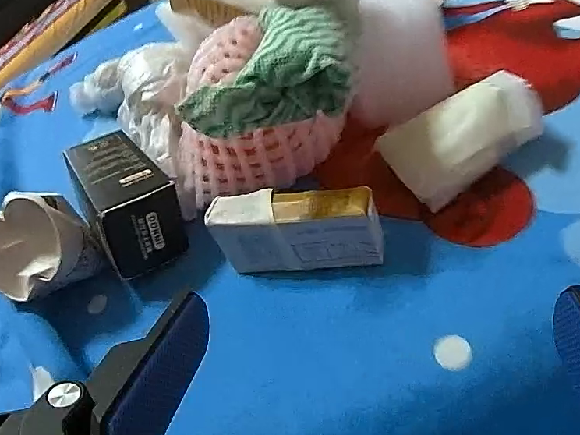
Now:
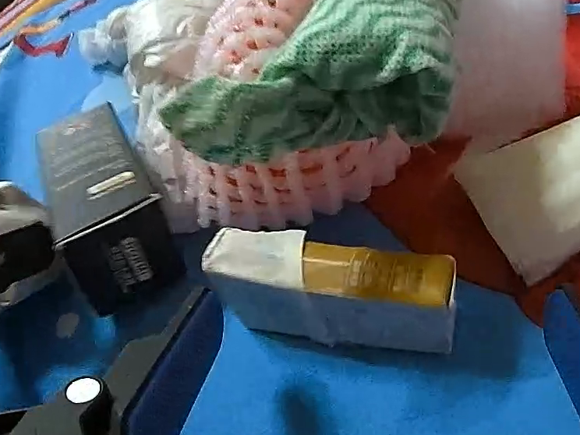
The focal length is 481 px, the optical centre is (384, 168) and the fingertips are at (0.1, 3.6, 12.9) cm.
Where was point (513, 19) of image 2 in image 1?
[403, 34]
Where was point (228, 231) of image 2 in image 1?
[219, 199]
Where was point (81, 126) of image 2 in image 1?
[101, 145]
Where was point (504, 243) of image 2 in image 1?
[412, 186]
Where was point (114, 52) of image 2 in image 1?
[105, 100]
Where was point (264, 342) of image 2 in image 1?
[252, 279]
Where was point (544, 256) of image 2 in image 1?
[439, 188]
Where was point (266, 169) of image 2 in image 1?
[242, 150]
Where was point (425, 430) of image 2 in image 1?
[369, 317]
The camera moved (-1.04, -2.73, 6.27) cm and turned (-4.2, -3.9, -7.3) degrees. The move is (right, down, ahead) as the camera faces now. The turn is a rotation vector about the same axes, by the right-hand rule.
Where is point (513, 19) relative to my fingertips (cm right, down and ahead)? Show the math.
In image 1: (403, 34)
Lens distortion: too large to triangulate
Depth ≈ 14.4 cm
Right of the camera ≈ 4.1 cm
Down from the camera ≈ -4.7 cm
From the fingertips = (right, down, depth) - fingertips = (4.1, -4.7, 14.4) - (0.1, 3.6, 12.9) = (4.0, -8.3, 1.5) cm
Between the fingers? no
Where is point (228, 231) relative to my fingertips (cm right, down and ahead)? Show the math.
In image 1: (219, 199)
Lens distortion: small
Corrected for the turn = (219, 199) rotated by (4.2, 3.9, 7.3) degrees = (255, 145)
Disparity in y = 145 - 231 = -86 px
Pixels from centre = 145 - 168 = -23 px
Depth = (focal length · move down - pixels from centre · move ahead) / disparity = (481 · (-2.73) - (-23) · 6.27) / (-86) = (-1313.13 - (-144.21)) / (-86) = -1168.92 / (-86) = 13.6 cm
Right of the camera ≈ -4.6 cm
Down from the camera ≈ 1.8 cm
From the fingertips = (right, down, depth) - fingertips = (-4.6, 1.8, 13.6) - (0.1, 3.6, 12.9) = (-4.7, -1.8, 0.7) cm
Between the fingers? maybe
